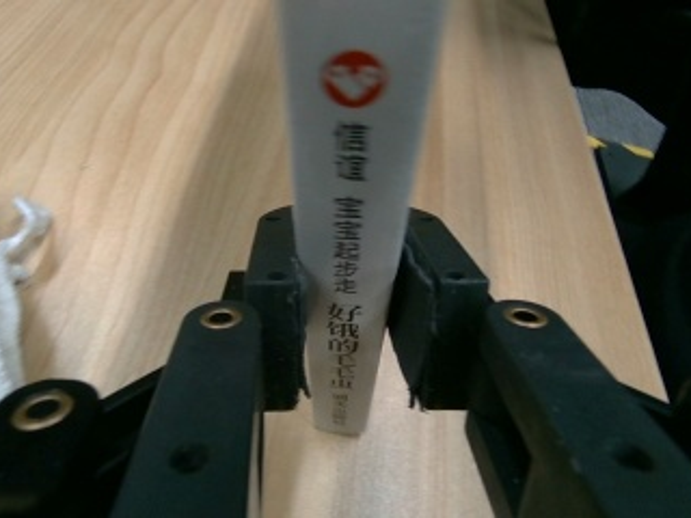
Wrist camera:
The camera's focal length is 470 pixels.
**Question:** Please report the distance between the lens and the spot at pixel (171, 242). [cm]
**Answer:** Approx. 17 centimeters

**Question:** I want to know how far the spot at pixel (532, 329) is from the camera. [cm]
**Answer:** Approx. 7 centimeters

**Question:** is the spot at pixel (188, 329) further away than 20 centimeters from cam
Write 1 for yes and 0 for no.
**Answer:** 0

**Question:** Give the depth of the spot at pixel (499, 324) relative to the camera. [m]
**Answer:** Approx. 0.07 meters

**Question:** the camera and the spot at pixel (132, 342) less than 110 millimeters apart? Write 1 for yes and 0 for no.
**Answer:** 0

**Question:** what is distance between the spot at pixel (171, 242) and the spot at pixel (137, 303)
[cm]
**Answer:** Approx. 3 centimeters

